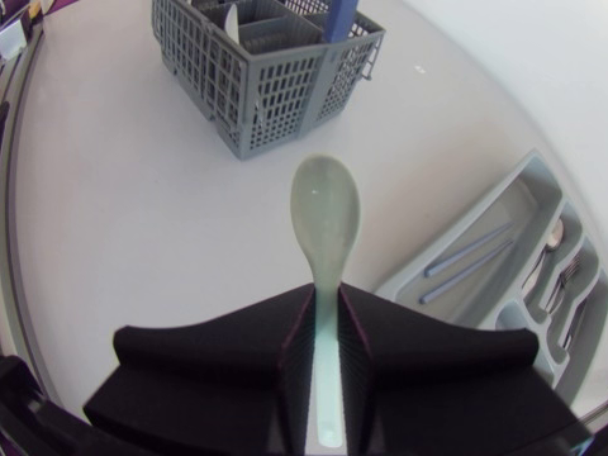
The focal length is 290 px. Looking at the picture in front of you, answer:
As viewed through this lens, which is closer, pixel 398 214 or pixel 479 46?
pixel 398 214

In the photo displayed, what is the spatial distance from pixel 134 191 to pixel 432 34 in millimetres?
683

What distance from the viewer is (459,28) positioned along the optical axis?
0.514 meters

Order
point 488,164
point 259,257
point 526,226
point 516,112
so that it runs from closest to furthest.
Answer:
point 259,257, point 526,226, point 488,164, point 516,112

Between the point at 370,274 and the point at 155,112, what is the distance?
0.277 m

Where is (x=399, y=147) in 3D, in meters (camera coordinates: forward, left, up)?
(0.317, -0.112, 0.095)

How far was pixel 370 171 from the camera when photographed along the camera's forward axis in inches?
11.48

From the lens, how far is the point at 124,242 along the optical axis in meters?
0.209

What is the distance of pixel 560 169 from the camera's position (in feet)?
1.414

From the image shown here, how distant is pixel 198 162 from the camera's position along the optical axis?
0.831 ft

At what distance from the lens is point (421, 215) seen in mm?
283

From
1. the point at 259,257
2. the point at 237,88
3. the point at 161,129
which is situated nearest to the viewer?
the point at 237,88

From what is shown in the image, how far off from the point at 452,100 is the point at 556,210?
248 millimetres

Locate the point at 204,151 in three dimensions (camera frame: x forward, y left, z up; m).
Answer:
(0.260, 0.097, 0.072)

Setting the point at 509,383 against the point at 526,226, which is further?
the point at 526,226

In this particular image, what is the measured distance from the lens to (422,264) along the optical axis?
0.214 meters

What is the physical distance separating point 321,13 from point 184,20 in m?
0.128

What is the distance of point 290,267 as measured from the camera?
0.233 m

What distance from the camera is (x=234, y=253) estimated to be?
22.8 centimetres

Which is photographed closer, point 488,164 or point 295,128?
point 295,128

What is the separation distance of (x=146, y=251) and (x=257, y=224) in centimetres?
9.8

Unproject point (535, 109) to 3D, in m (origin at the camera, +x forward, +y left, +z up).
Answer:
(0.458, -0.523, 0.267)

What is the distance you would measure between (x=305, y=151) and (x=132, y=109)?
0.204 m
